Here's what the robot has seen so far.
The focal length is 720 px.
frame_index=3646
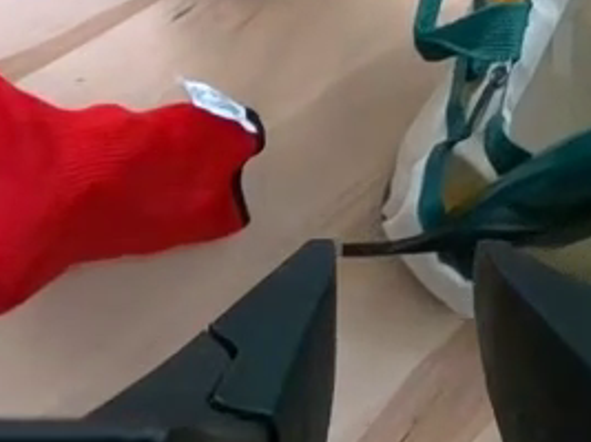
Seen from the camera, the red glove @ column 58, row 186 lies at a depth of 10.7 inches.
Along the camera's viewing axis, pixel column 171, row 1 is 14.4 inches out.
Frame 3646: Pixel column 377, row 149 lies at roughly 14.5 inches from the camera.
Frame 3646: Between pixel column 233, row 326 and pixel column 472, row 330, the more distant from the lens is pixel column 472, row 330.
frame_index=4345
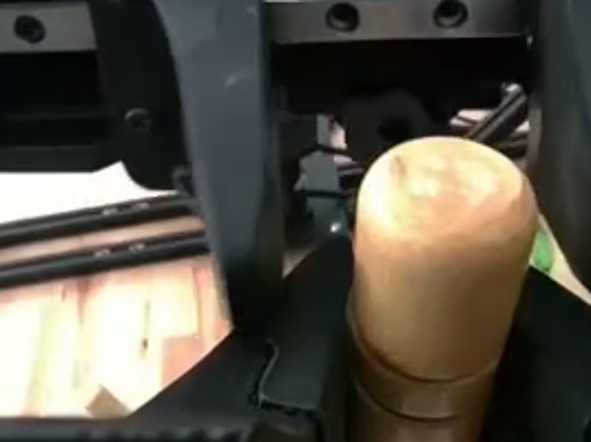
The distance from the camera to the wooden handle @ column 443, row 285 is 2.5 inches.
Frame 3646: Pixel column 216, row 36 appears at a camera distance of 14.4 inches.
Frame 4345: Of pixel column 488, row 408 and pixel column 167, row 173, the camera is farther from pixel column 167, row 173.
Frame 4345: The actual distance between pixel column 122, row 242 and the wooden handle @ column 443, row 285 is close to 27.6 inches.
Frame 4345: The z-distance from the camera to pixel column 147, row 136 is 5.3 inches.
